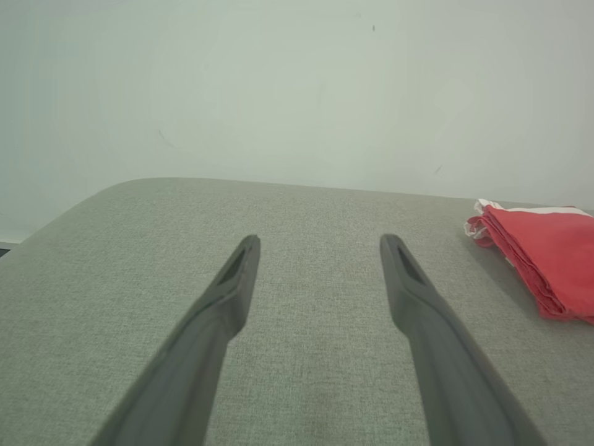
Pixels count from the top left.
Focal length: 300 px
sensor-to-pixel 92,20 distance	54.5cm
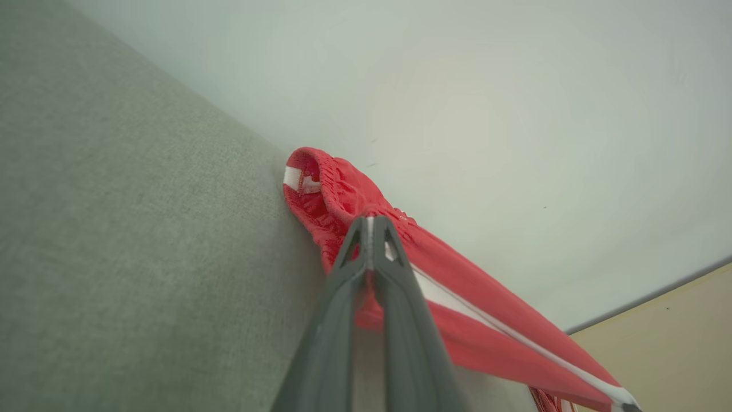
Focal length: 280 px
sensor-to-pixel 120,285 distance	10.6cm
